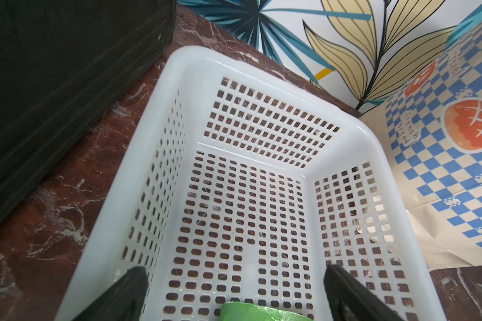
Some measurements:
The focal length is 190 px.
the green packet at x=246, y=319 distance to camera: 18.1 cm
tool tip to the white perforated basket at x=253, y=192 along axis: 15.1 cm
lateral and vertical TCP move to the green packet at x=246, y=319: 1.0 cm to the right; 11.7 cm down
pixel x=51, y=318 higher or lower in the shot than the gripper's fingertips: lower
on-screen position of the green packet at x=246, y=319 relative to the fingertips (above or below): below
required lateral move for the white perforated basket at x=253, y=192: right
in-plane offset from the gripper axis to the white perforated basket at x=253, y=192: 2.5 cm to the right; 5.7 cm down
